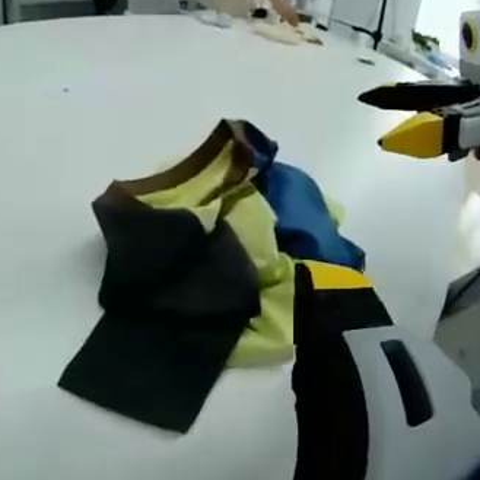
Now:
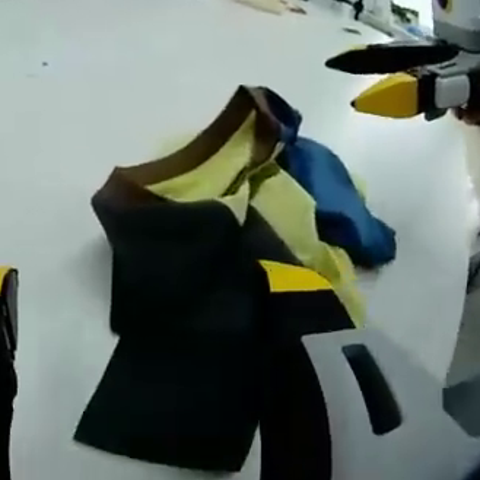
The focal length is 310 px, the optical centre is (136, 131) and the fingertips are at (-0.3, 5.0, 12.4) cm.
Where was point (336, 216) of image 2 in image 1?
[299, 233]
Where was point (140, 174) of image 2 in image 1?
[134, 186]
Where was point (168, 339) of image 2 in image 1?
[142, 315]
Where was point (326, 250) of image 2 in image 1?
[284, 259]
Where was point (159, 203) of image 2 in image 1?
[145, 209]
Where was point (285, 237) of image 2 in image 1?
[247, 245]
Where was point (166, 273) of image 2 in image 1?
[142, 261]
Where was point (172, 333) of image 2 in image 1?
[145, 310]
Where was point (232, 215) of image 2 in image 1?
[199, 222]
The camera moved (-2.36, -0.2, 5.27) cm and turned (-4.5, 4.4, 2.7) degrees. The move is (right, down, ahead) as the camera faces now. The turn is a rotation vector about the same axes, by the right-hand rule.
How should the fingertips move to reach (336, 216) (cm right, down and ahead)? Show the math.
Match in image 1: (299, 233)
Lens distortion: too large to triangulate
Depth by eye ≈ 18.6 cm
Right of the camera ≈ 14.6 cm
Down from the camera ≈ 6.2 cm
From the fingertips = (right, down, depth) - fingertips = (14.6, 6.2, 18.6) - (-0.3, 5.0, 12.4) = (14.9, 1.2, 6.2) cm
If I closed now, would that point be between the fingertips? no
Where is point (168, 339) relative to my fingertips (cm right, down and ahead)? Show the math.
Match in image 1: (142, 315)
Lens distortion: too large to triangulate
Depth by eye ≈ 13.9 cm
Right of the camera ≈ 1.7 cm
Down from the camera ≈ 11.2 cm
From the fingertips = (right, down, depth) - fingertips = (1.7, 11.2, 13.9) - (-0.3, 5.0, 12.4) = (2.0, 6.2, 1.5) cm
If I closed now, would that point be between the fingertips? no
